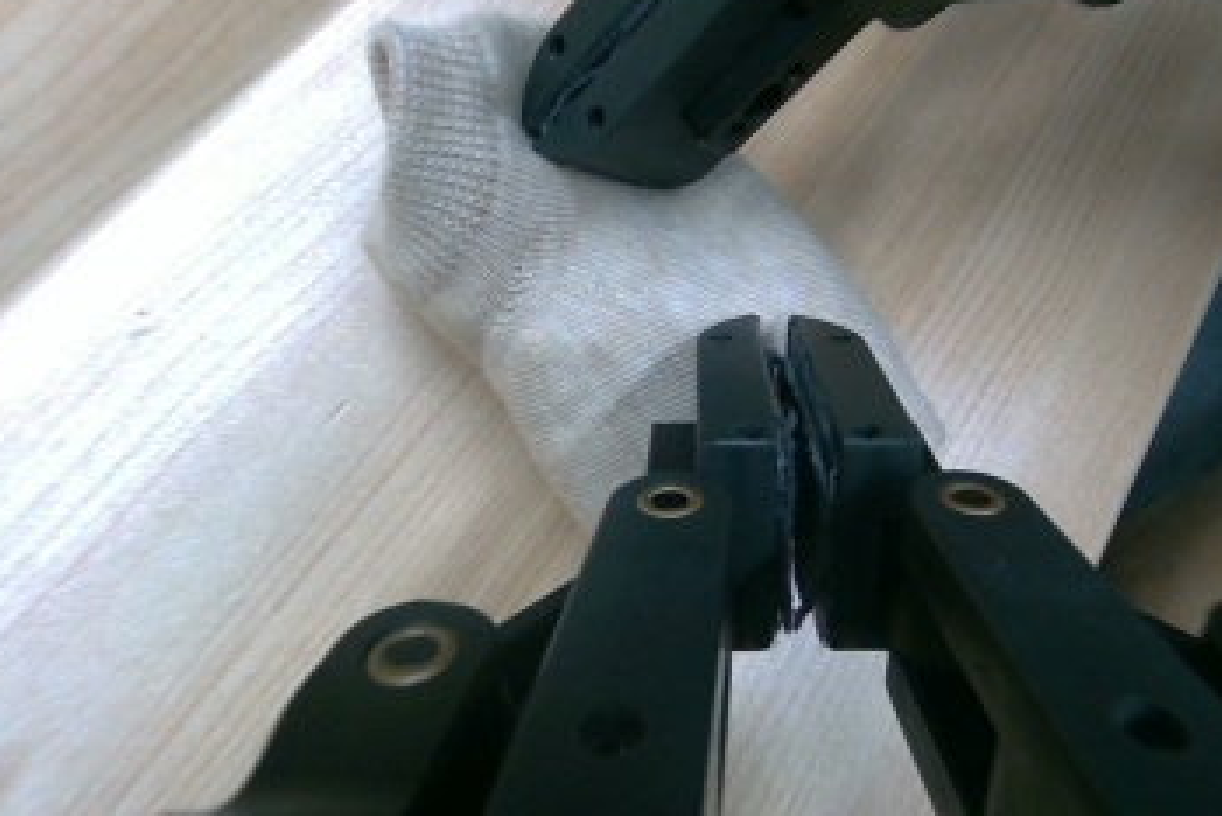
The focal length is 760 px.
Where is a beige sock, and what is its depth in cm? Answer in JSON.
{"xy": [572, 271], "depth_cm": 9.4}
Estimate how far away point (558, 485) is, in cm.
10.0
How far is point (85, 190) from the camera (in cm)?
11.4
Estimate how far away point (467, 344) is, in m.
0.100
